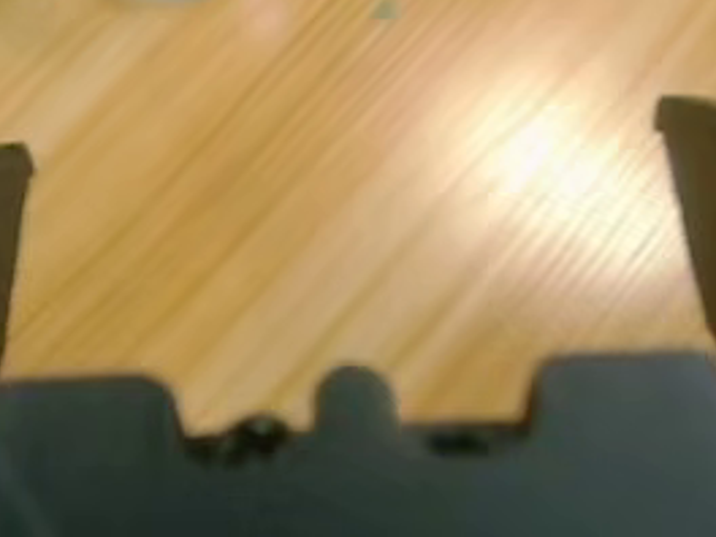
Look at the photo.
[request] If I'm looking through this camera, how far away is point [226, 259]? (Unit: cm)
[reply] 23.8cm.
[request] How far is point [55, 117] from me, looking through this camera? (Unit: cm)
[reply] 23.5cm.
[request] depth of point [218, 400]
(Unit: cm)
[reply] 23.5cm.
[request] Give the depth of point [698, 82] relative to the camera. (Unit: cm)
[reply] 25.6cm.
